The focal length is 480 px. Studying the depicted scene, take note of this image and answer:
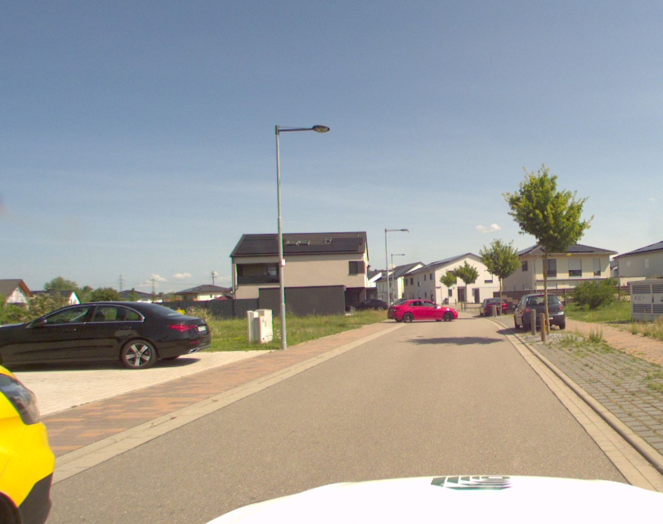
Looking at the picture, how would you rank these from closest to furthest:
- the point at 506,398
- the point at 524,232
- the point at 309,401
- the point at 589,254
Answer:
the point at 506,398, the point at 309,401, the point at 524,232, the point at 589,254

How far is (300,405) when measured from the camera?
7.00 m

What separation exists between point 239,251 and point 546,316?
43.9 metres

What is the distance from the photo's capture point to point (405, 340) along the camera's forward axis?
1631 centimetres

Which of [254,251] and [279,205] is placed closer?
[279,205]

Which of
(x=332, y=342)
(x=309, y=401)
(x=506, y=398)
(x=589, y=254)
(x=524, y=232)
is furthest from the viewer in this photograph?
(x=589, y=254)

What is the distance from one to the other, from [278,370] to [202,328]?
2887mm

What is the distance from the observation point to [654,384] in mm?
6123

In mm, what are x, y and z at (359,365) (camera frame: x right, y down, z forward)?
(636, 2269, 10935)

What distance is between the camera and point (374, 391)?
773cm

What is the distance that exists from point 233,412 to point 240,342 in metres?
10.4

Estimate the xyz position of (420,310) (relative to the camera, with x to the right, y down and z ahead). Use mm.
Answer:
(5428, 2910, 29468)

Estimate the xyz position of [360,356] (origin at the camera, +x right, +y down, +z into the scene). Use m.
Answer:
(0.76, 2.37, 12.44)

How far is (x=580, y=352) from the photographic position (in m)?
10.2

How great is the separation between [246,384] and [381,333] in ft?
38.5

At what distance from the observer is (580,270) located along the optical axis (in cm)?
5090

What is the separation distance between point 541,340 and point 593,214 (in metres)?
4.51

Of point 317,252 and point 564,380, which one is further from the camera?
point 317,252

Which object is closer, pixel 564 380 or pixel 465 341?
pixel 564 380

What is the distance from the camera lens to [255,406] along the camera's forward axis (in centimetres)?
723

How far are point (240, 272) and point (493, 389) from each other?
51.3 metres

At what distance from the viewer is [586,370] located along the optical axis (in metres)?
8.02

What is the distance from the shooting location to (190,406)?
24.4ft
